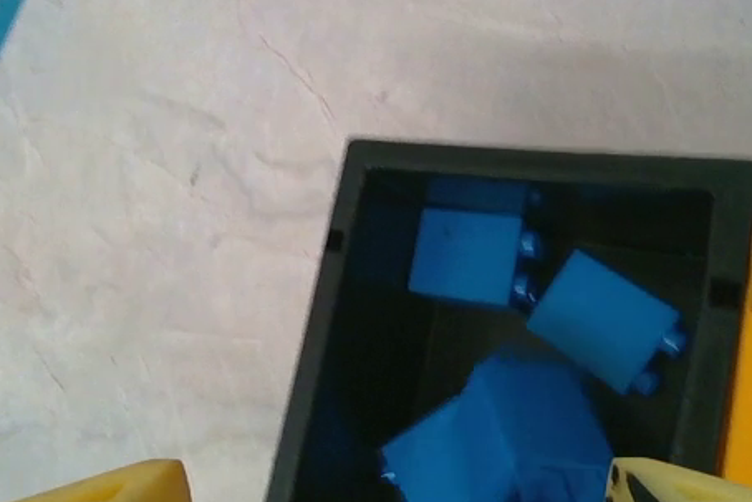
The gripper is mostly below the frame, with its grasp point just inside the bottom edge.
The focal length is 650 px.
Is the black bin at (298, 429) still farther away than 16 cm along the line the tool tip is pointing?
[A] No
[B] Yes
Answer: [A]
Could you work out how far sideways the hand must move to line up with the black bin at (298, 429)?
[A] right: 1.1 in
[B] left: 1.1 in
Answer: [B]
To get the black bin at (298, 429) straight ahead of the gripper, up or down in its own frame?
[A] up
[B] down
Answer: [B]
